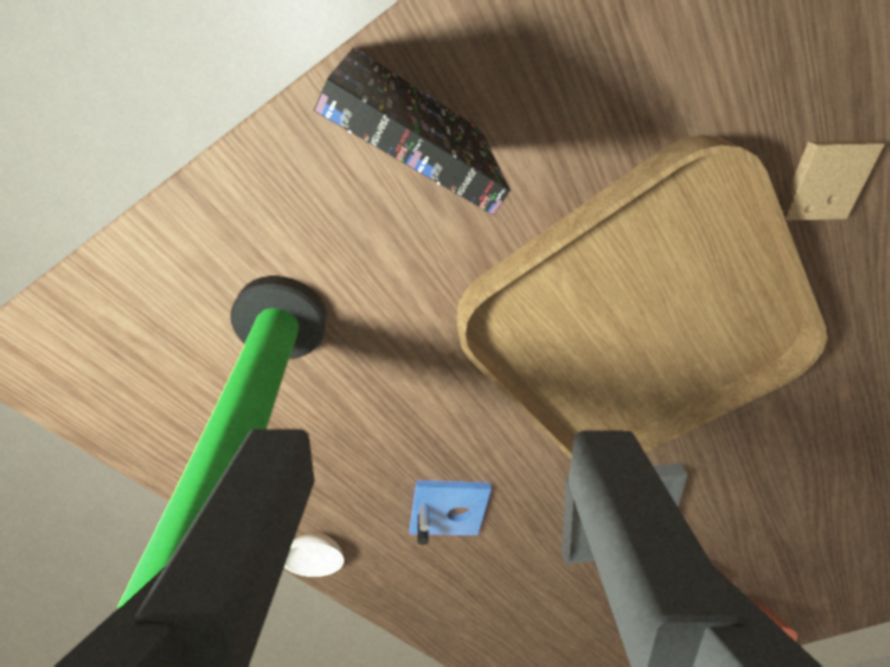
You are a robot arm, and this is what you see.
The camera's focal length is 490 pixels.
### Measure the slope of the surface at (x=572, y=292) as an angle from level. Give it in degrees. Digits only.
0

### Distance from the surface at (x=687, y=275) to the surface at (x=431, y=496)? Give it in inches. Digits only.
17

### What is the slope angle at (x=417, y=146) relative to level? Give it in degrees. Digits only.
0

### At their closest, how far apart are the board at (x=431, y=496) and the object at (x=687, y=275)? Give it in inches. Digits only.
5

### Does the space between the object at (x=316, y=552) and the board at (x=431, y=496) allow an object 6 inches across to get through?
no

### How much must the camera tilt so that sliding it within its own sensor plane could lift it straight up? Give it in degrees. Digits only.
54

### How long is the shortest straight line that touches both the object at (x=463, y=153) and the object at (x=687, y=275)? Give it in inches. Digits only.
4

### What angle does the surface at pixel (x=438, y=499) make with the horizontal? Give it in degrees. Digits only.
0

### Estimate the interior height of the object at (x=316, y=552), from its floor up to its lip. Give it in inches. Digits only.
1

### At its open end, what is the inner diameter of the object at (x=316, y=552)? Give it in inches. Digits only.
3

